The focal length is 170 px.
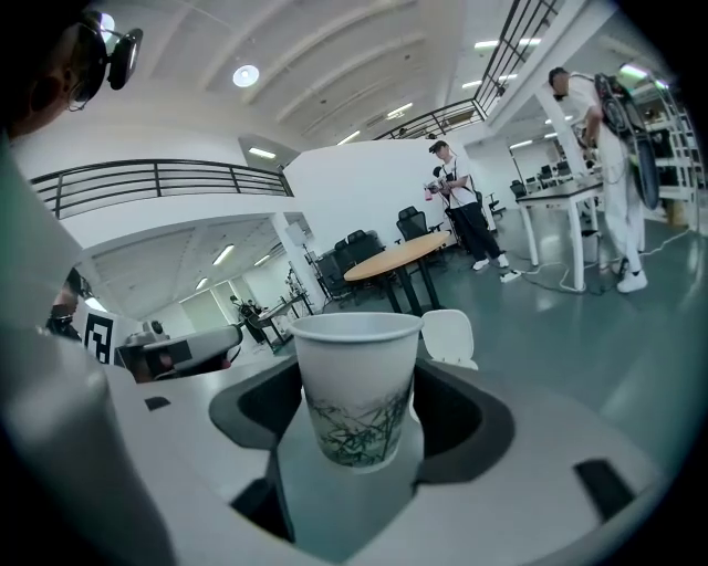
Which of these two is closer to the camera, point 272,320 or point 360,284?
point 272,320

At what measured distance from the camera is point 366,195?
10.518ft

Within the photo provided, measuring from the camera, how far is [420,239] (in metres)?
1.499

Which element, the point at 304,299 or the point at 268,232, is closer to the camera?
the point at 304,299

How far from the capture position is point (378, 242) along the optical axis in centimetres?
308.6

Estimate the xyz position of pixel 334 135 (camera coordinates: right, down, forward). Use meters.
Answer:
(-0.905, -6.324, 5.847)

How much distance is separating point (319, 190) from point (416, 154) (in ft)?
7.294

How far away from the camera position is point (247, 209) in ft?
8.495

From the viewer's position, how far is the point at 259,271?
23.035ft

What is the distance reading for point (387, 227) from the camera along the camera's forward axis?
3255 millimetres

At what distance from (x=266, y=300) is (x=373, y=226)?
240.19 inches

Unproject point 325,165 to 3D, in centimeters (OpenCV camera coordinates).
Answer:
(-66.8, -261.3, 328.4)

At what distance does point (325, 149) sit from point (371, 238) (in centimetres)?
242.4

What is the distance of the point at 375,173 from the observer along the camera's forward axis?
9.878 ft

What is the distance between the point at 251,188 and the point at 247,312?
3034mm

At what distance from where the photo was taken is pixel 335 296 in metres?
3.559

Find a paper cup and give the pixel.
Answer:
(357, 387)

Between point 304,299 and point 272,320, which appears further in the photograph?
point 304,299
